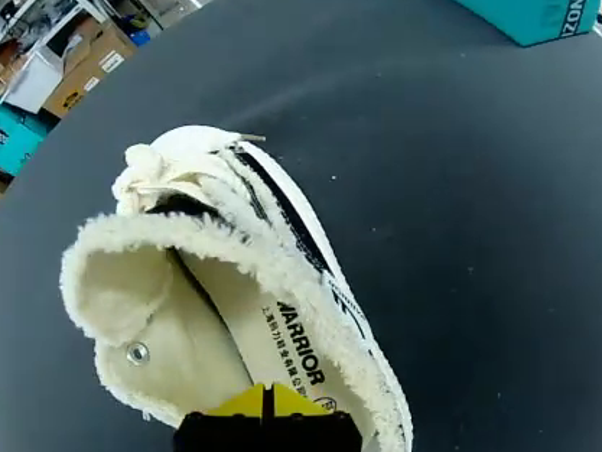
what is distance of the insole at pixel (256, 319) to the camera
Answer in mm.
159 millimeters
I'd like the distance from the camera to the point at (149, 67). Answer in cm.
33.3 centimeters
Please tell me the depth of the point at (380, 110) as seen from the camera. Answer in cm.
21.2 centimeters
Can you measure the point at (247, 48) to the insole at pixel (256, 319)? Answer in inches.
10.8 inches
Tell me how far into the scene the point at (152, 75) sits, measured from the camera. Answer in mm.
320 millimeters
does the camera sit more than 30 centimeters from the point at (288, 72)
no
